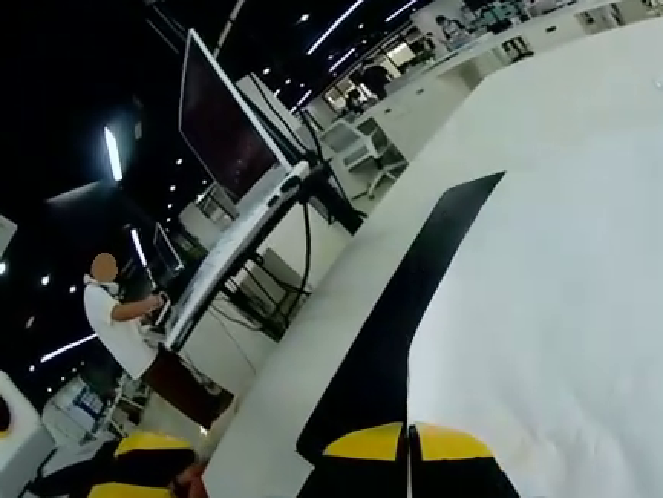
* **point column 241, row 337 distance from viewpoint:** 167.2 centimeters.
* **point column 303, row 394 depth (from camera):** 27.0 centimeters.
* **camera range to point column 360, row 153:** 308.6 centimeters.
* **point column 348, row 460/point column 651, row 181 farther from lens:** Point column 651, row 181.
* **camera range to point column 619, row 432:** 6.9 centimeters.
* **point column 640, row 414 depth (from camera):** 6.6 centimeters.
